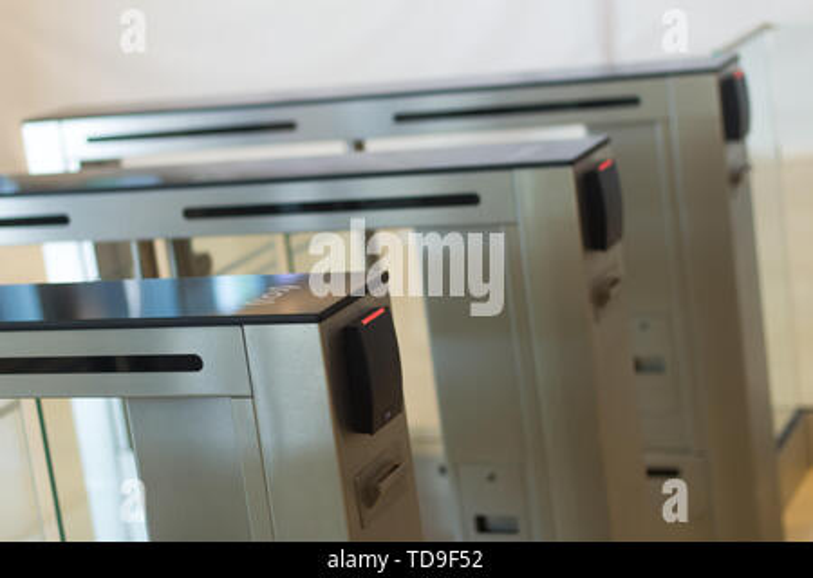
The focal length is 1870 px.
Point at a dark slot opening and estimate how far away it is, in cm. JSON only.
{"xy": [333, 205], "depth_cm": 251.4}
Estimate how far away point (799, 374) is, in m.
3.686
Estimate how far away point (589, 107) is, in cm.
289.6
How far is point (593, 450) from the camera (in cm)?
246.8
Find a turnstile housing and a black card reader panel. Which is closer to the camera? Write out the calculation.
Turnstile housing: pixel (658, 217), depth ≈ 295.2 cm
Black card reader panel: pixel (373, 371), depth ≈ 192.6 cm
Comparison: 192.6 < 295.2
Closer: black card reader panel
